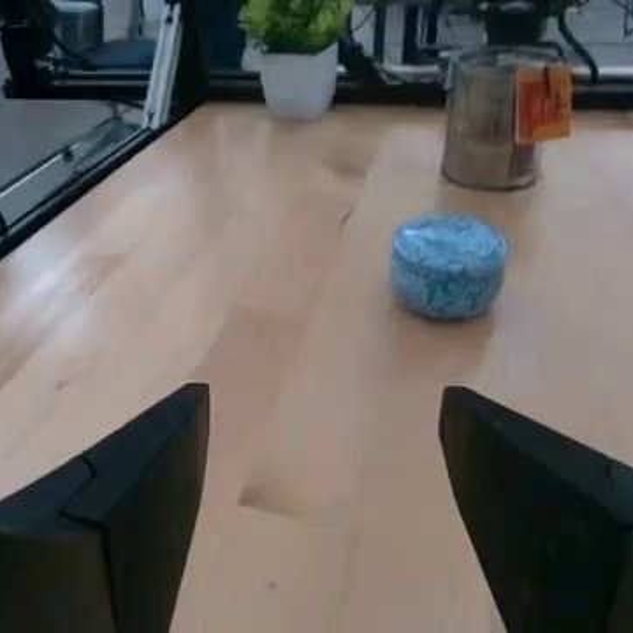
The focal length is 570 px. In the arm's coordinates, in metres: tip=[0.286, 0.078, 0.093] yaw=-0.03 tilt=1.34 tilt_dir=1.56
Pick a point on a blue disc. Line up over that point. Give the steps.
Blue disc: pixel (451, 269)
Spot straight below the gripper: below the picture
Gap right in the picture ≈ 0.070 m
Gap up in the picture ≈ 0.171 m
Picture right, in the arm's axes = (cos(yaw), sin(yaw)) = (cos(-0.03), sin(-0.03)) = (1.000, -0.030)
Picture up, in the arm's axes = (-sin(yaw), cos(yaw)) = (0.030, 1.000)
Move = gap right × picture right + gap up × picture up = 0.070 × (1.000, -0.030) + 0.171 × (0.030, 1.000) = (0.075, 0.169) m
New position = tip + move = (0.286, 0.078) + (0.075, 0.169) = (0.361, 0.247) m
Length of the move = √(0.075² + 0.169²) = 0.185 m
Already lined up (within 0.02 m)? 0.185 ≥ 0.02, so no
